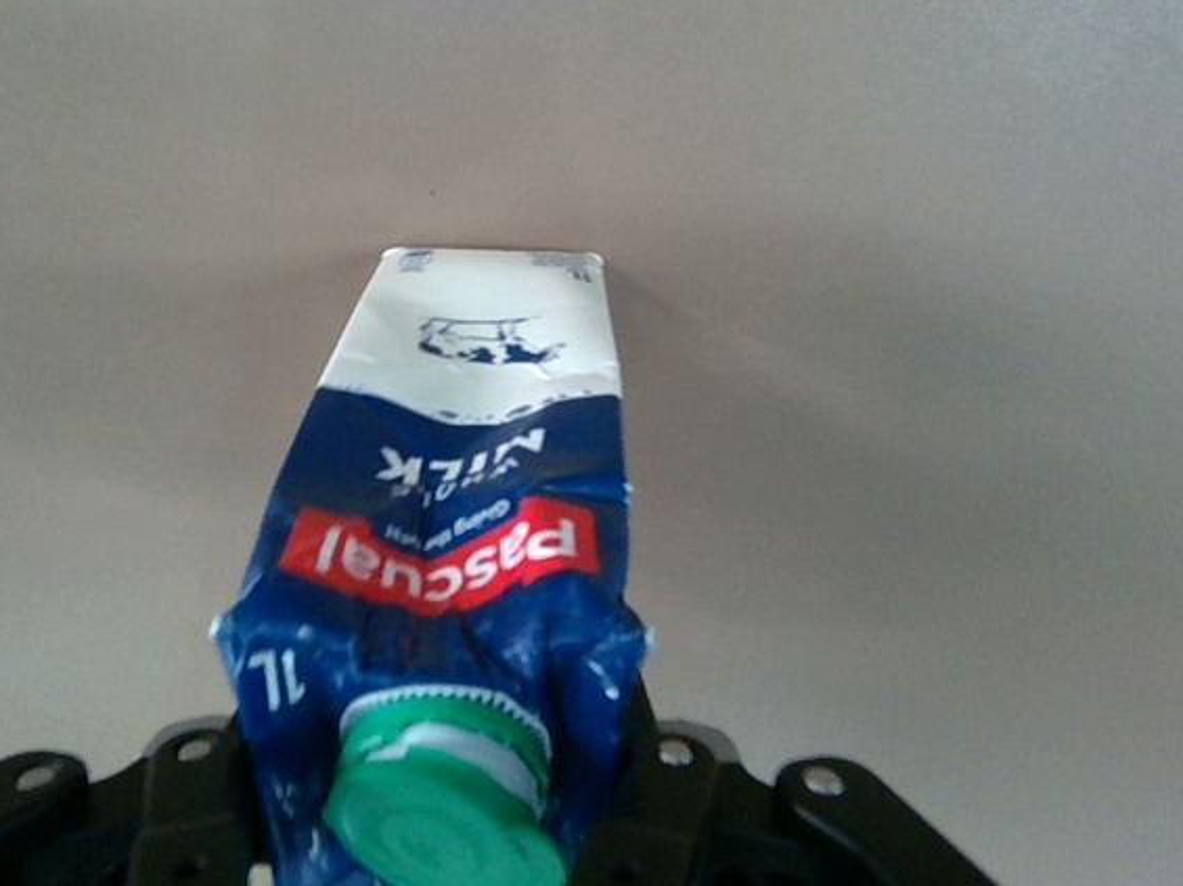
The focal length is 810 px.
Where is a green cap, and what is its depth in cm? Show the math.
Location: (436, 803)
Endpoints: (333, 786), (547, 786)
Apparent span = 547 - 333 = 214 px
Physical span ≈ 2.9 cm
Depth = focal length * physical span / apparent span = 810 * 2.9 / 214 = 11.0 cm
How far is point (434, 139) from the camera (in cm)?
26.1
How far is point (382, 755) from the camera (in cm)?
10.5
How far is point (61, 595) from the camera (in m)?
0.345
